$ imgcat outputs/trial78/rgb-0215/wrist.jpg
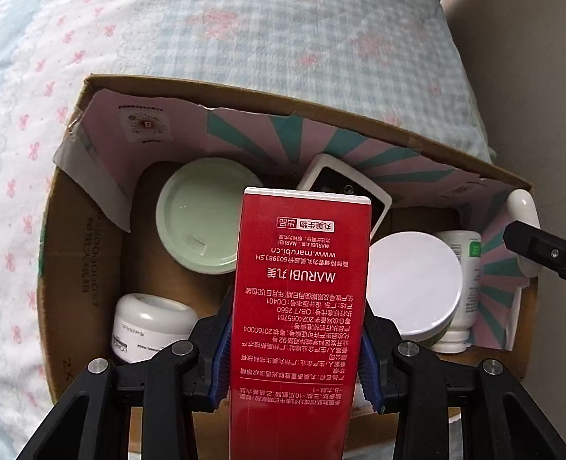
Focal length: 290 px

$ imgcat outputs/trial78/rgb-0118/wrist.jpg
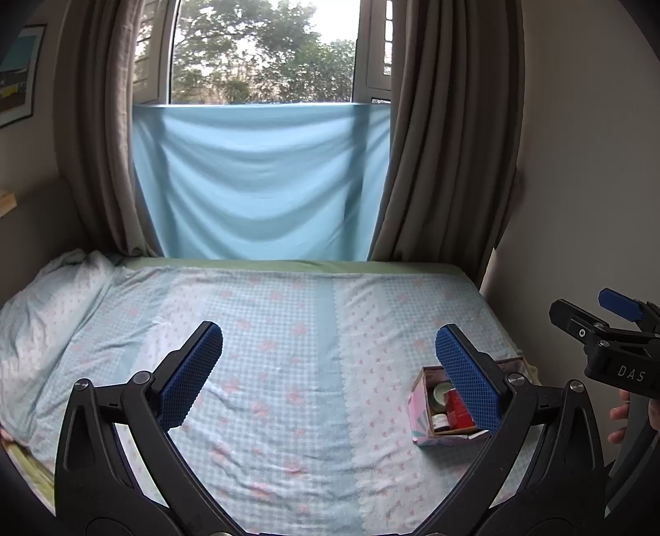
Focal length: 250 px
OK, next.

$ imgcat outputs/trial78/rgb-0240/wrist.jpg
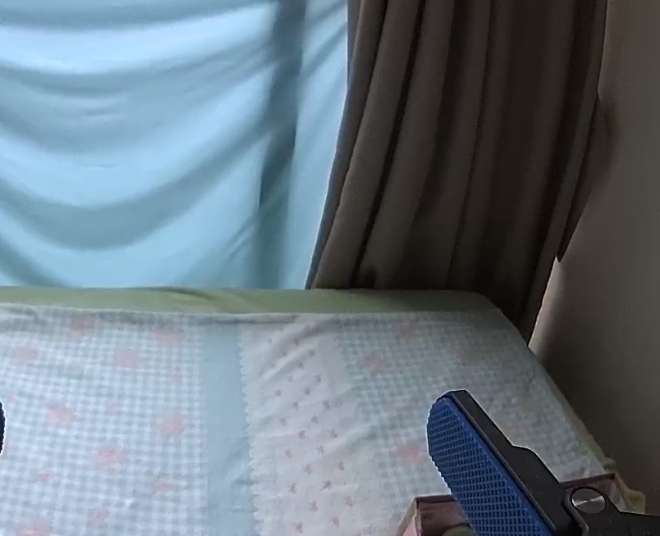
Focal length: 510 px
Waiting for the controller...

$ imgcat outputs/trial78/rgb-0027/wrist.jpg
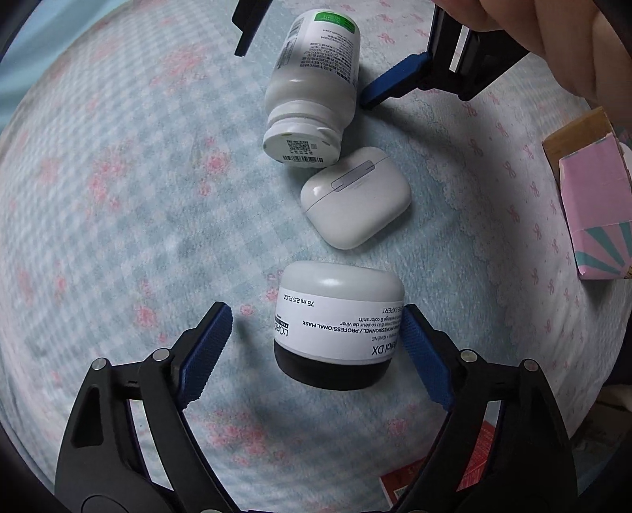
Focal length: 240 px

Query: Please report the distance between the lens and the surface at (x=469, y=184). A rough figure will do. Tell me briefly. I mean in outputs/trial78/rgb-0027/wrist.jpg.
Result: The depth of the surface at (x=469, y=184) is 146 mm.
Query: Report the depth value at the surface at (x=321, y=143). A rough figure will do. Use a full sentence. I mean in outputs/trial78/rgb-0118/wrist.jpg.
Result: Seen from the camera, the surface at (x=321, y=143) lies at a depth of 1006 mm.
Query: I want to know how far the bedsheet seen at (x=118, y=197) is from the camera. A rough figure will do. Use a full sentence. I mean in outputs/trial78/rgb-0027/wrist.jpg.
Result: The bedsheet seen at (x=118, y=197) has a depth from the camera of 120 mm.
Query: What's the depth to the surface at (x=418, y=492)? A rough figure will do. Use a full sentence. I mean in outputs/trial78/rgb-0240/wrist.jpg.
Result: The camera is separated from the surface at (x=418, y=492) by 668 mm.
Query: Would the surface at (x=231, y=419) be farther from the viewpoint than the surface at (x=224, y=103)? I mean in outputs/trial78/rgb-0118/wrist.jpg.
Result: no
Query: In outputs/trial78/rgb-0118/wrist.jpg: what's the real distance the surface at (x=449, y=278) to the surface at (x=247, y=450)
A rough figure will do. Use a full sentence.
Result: The Euclidean distance from the surface at (x=449, y=278) to the surface at (x=247, y=450) measures 923 mm.
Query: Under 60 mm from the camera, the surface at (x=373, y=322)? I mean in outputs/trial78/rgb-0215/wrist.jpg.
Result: no
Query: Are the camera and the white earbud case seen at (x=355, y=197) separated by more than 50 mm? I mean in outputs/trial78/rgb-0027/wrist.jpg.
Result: yes
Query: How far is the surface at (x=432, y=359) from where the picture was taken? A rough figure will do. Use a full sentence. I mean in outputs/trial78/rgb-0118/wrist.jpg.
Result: In camera coordinates, the surface at (x=432, y=359) has a depth of 638 mm.
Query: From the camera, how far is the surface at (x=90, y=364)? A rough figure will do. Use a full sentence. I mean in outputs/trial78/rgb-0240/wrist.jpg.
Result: Judging by eye, the surface at (x=90, y=364) is 763 mm from the camera.
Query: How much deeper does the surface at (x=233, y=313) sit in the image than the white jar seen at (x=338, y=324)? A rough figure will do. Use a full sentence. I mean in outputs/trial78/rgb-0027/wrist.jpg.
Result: The depth of the surface at (x=233, y=313) exceeds that of the white jar seen at (x=338, y=324) by 44 mm.
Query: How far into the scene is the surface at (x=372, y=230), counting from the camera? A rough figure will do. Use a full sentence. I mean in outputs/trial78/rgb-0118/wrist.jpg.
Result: The surface at (x=372, y=230) has a depth from the camera of 1217 mm.
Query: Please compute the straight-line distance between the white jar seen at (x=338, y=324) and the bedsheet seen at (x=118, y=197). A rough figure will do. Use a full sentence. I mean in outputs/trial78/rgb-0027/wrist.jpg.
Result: The distance of the white jar seen at (x=338, y=324) from the bedsheet seen at (x=118, y=197) is about 155 mm.
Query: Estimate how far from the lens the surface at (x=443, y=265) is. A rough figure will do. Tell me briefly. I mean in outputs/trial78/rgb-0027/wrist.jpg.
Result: The depth of the surface at (x=443, y=265) is 137 mm.
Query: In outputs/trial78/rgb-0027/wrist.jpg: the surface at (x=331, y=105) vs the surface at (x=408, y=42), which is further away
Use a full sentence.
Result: For the surface at (x=331, y=105) versus the surface at (x=408, y=42), the deeper object is the surface at (x=408, y=42).
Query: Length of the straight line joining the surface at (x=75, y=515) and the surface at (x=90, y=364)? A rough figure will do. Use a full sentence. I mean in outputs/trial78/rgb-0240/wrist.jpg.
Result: A string stretched from the surface at (x=75, y=515) to the surface at (x=90, y=364) would measure 295 mm.
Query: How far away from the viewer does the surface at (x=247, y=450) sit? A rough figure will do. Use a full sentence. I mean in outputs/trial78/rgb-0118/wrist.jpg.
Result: The camera's distance to the surface at (x=247, y=450) comes out to 401 mm.
